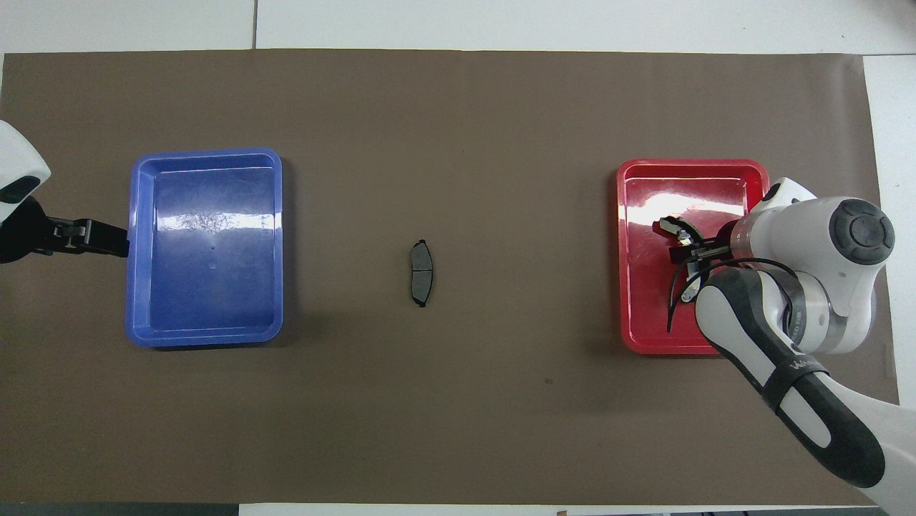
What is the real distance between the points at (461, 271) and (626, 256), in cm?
28.4
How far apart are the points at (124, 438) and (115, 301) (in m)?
0.230
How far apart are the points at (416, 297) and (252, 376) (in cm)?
30.9
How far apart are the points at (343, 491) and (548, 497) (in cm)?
34.0
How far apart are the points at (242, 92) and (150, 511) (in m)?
1.434
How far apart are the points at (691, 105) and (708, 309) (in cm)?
49.0
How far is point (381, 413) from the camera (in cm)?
82.9
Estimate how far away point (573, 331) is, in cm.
84.3
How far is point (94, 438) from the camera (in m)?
0.822
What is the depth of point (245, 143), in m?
0.877
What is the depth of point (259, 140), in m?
0.882
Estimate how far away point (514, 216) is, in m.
0.870
